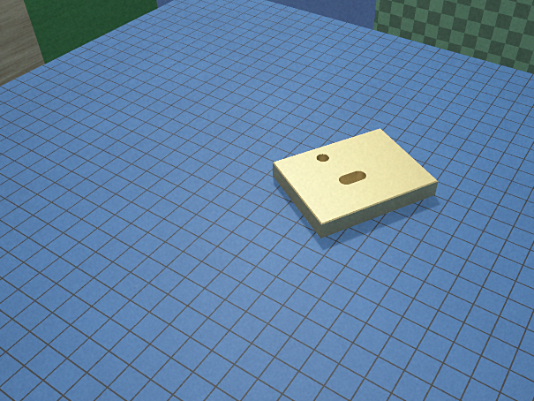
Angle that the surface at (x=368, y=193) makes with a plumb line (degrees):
90
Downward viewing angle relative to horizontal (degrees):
42
